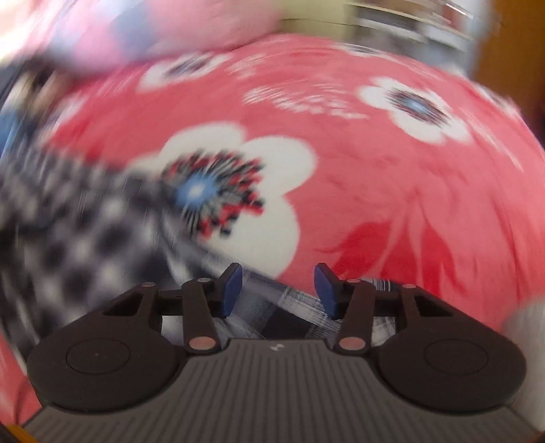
Estimate the real-world distance between the plaid shirt located at <68, 245> and pixel <484, 240>. Report lengths in inches. No need to be exact. Reply in plain English. -> The actual distance between the plaid shirt located at <68, 245> and pixel <484, 240> is close to 17 inches.
For the plaid shirt located at <68, 245> and pixel <79, 307>, whose distance to the camera is larger? Reply in plain English. -> Checking the plaid shirt located at <68, 245> against pixel <79, 307>, the farther from the camera turns out to be the plaid shirt located at <68, 245>.
Please tell me the depth of pixel <267, 92> as seen from the camera. Report lengths in inches. No need to be exact. Reply in plain English. -> The image puts pixel <267, 92> at a depth of 16 inches.
From where this photo was taken, how far away is pixel <327, 192> in inches? No need to be exact. Reply in plain English. -> The estimated depth of pixel <327, 192> from the camera is 10 inches.
Judging from the image, how far is pixel <229, 205> from pixel <327, 192> in inches? No need to be exact. Reply in plain English. -> The Euclidean distance from pixel <229, 205> to pixel <327, 192> measures 4 inches.
How far does pixel <484, 240> lie from the point of view of this shot in inches? No need to be exact. Reply in plain English. -> The camera sees pixel <484, 240> at a depth of 8 inches.
